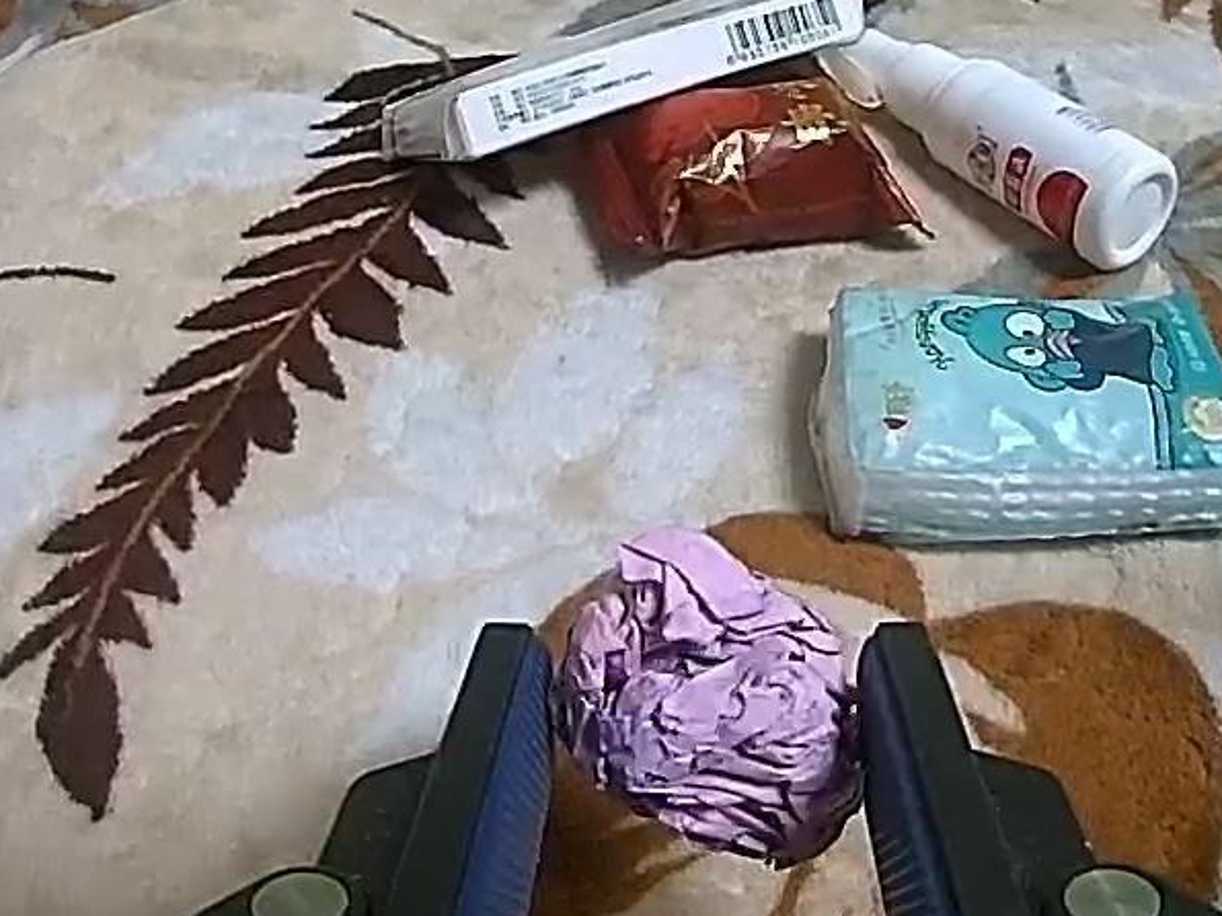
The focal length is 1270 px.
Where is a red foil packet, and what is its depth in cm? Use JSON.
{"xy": [748, 181], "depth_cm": 27.2}
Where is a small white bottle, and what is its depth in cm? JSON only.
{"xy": [1025, 150], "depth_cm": 28.3}
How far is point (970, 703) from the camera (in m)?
0.192
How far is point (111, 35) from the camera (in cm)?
32.5
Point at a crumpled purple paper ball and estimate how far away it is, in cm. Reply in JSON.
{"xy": [707, 715], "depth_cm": 10.7}
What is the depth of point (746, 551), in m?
0.217
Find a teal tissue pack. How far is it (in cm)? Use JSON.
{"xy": [1025, 417], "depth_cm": 21.3}
